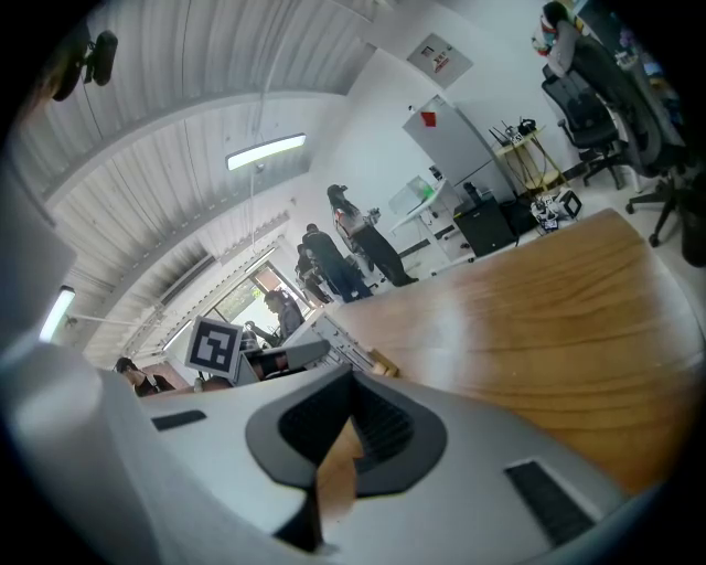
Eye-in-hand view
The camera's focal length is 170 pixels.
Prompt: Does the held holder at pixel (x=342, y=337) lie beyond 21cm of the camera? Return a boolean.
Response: True

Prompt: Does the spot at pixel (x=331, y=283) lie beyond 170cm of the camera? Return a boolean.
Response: True

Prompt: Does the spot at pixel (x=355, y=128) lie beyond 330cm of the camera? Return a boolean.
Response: False

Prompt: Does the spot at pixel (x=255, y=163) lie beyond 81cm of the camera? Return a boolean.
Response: True

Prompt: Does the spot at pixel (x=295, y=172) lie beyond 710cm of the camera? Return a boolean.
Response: False

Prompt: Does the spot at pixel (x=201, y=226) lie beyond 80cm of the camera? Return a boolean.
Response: True

